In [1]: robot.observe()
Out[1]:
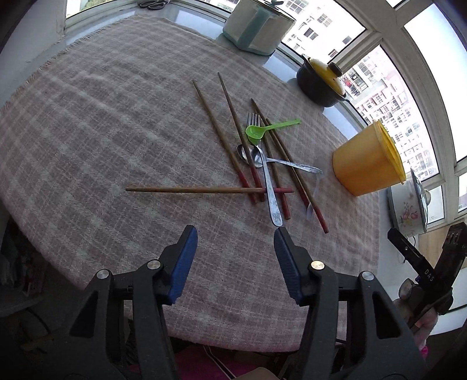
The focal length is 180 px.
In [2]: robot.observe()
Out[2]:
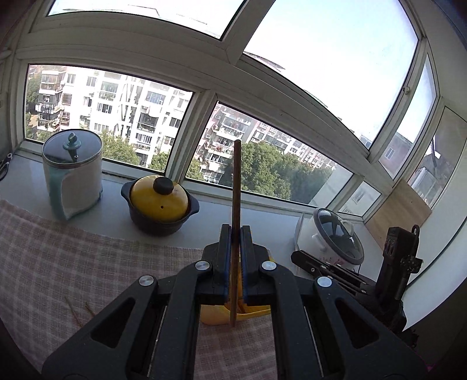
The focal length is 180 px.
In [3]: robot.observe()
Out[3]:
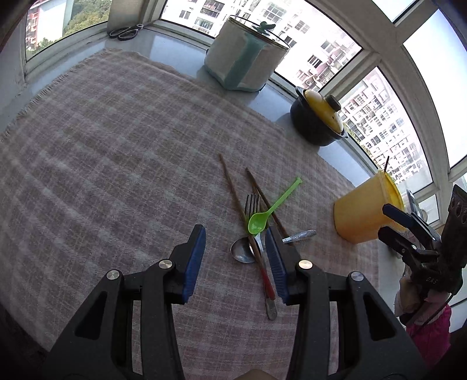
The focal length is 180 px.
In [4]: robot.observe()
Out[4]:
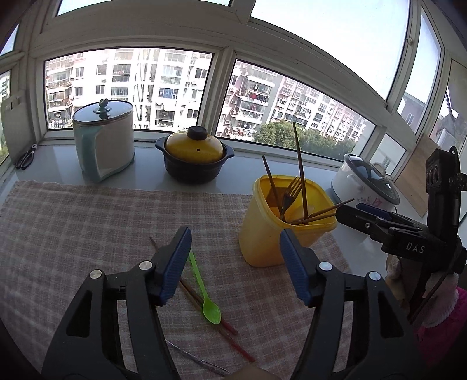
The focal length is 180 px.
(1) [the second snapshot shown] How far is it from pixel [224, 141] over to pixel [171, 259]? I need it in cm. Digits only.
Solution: 38.0
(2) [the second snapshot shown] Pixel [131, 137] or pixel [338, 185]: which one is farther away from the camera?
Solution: pixel [338, 185]
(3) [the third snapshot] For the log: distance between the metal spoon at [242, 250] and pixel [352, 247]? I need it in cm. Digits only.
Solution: 29.8
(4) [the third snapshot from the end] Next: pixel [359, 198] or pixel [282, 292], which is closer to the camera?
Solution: pixel [282, 292]
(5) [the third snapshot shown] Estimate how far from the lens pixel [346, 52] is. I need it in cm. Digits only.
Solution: 36.5
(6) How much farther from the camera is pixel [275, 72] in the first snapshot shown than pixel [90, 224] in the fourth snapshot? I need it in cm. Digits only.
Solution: 14.5
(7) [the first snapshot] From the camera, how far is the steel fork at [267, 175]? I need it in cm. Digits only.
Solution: 24.0
